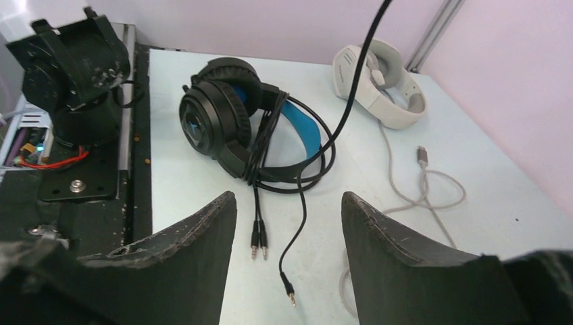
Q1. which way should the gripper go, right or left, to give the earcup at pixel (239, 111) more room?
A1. right

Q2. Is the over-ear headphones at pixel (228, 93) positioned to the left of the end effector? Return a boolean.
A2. True

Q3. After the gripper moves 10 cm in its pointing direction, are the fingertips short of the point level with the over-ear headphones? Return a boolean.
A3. True

